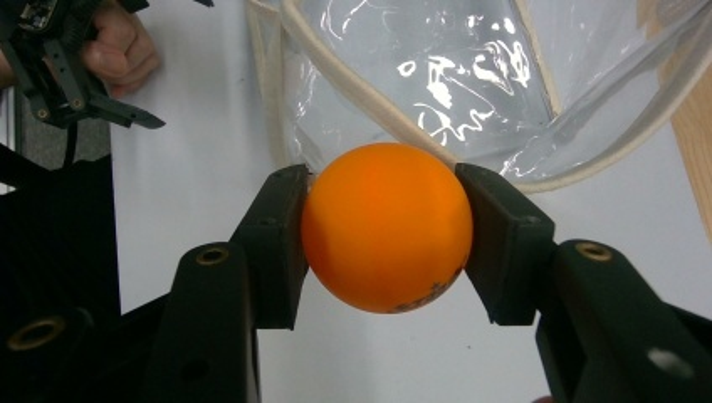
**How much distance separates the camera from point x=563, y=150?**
Point x=563, y=150 has a depth from the camera of 31.1 centimeters.

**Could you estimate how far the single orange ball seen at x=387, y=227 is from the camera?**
The depth of the single orange ball seen at x=387, y=227 is 8.4 centimeters.

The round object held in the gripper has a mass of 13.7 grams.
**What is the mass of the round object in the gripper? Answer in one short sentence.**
Its mass is 13.7 grams.

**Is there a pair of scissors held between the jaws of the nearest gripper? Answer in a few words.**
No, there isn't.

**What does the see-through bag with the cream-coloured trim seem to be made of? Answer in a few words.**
Clear plastic

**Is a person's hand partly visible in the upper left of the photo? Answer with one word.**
Yes

